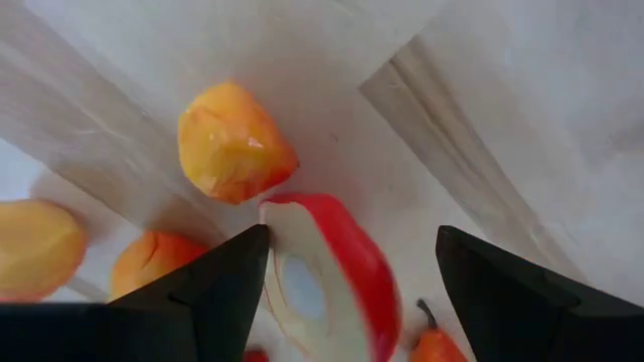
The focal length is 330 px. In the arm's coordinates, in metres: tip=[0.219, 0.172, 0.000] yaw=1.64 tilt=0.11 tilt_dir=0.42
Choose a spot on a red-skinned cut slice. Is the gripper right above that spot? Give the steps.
Red-skinned cut slice: at (332, 282)
Going straight down, the gripper lands at: (354, 238)
Error right in the picture ~ -0.009 m
Error up in the picture ~ 0.000 m
Picture right, in the arm's axes = (cos(yaw), sin(yaw)) = (cos(1.64), sin(1.64)) = (-0.069, 0.998)
Picture up, in the arm's axes = (-sin(yaw), cos(yaw)) = (-0.998, -0.069)
Move = error right * picture right + error up * picture up = -0.009 * (-0.069, 0.998) + 0.000 * (-0.998, -0.069) = (0.001, -0.009) m
Goal = tip + move = (0.219, 0.172) + (0.001, -0.009) = (0.220, 0.163) m
Distance to move = sqrt(0.001**2 + (-0.009)**2) = 0.009 m
Lined up (within 0.02 m)? 0.009 < 0.02, so yes
